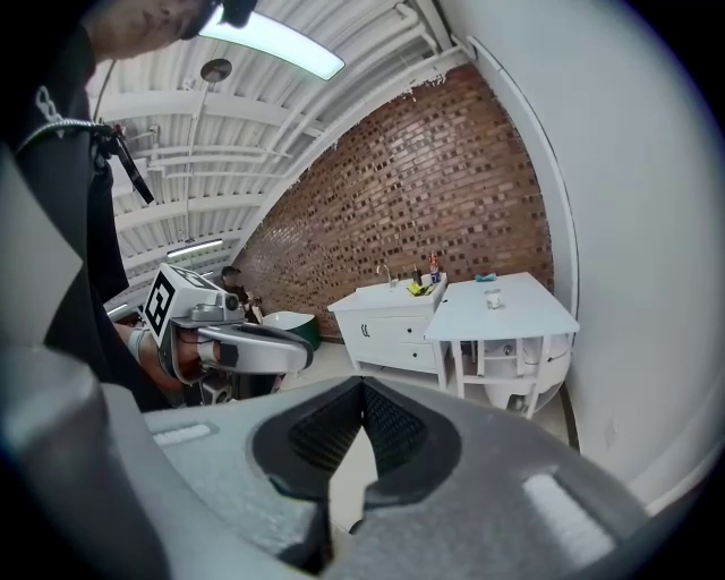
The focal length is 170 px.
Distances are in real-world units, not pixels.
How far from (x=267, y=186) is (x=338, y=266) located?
2.240m

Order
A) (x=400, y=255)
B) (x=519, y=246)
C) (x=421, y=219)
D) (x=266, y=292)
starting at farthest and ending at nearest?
(x=266, y=292)
(x=400, y=255)
(x=421, y=219)
(x=519, y=246)

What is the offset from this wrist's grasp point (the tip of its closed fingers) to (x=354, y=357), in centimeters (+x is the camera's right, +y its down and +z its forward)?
(-9.1, 63.9, 160.8)

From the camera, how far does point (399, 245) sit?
5.097 feet

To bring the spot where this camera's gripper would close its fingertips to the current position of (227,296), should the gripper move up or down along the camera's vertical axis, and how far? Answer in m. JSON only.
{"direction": "up", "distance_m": 0.046}

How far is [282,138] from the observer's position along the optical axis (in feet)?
4.941

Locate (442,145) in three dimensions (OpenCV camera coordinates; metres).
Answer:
(0.622, -1.146, 1.046)

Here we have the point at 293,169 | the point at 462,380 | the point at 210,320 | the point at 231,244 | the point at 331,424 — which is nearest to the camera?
the point at 331,424

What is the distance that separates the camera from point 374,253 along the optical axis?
5.693 feet

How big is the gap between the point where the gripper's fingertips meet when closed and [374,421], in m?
0.035

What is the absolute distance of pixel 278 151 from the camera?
5.280 feet

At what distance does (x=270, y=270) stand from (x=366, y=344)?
272.6 centimetres

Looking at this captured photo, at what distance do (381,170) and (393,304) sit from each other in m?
1.231

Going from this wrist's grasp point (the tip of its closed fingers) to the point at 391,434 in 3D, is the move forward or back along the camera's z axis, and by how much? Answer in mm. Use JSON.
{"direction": "back", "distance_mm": 33}

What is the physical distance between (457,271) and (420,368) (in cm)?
85.1

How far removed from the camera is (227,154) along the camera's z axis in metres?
1.417

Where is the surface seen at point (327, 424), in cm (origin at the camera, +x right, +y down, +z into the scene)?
(-1.7, 6.6, 7.1)

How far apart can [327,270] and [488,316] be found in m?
1.906

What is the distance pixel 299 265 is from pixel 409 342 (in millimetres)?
2032

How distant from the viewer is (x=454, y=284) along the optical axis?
1.229m

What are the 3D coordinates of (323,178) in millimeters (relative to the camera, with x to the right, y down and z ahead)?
(-474, -1334, 1800)

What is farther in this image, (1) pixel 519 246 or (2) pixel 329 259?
(2) pixel 329 259

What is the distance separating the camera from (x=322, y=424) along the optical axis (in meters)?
0.068

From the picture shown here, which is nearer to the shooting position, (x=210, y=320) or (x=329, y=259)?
(x=210, y=320)

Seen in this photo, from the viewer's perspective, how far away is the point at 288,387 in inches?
68.65

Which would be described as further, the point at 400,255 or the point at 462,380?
the point at 400,255

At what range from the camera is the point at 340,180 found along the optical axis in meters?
1.687
